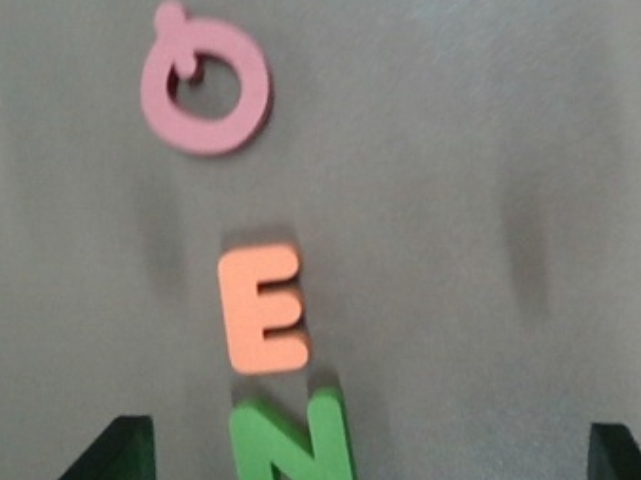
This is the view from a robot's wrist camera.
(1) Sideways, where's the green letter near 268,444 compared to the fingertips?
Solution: Best guess: 0.029 metres to the left.
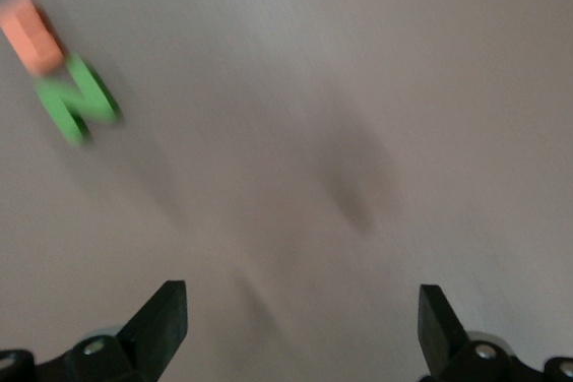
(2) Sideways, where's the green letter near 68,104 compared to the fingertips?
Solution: Best guess: 0.122 metres to the left.
